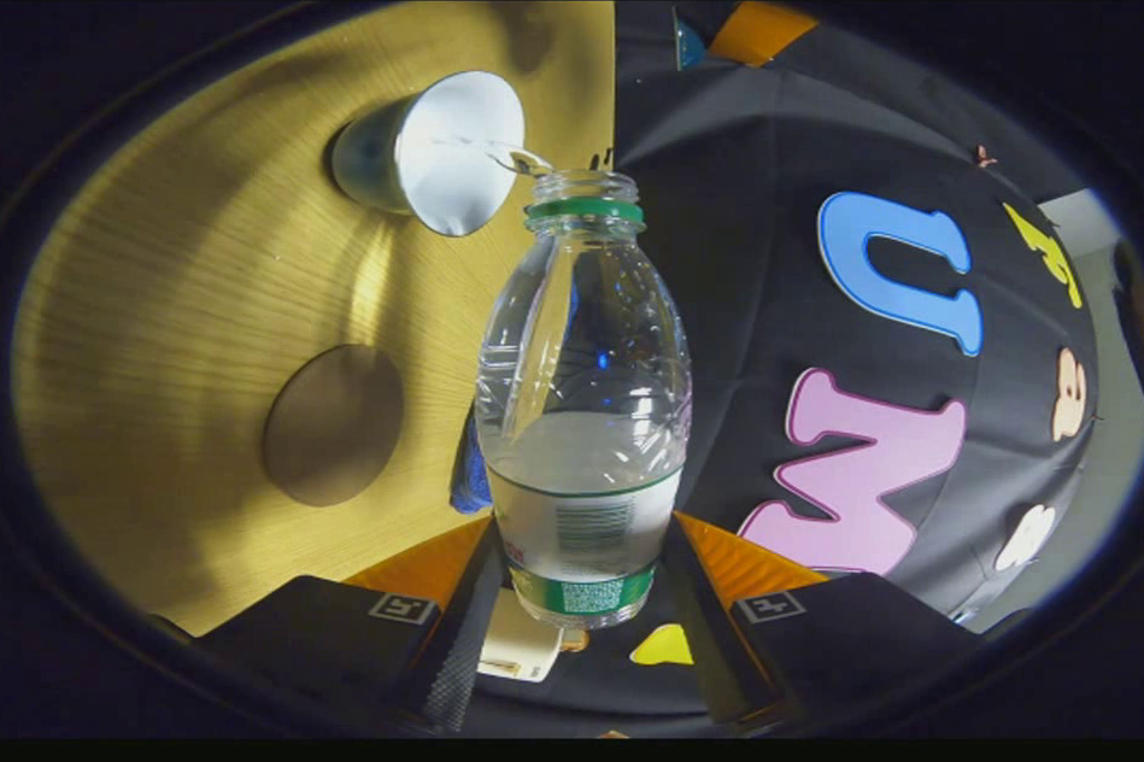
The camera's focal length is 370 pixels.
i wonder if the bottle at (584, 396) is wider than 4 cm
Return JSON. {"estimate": true}
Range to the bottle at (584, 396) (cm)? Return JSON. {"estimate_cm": 9.2}
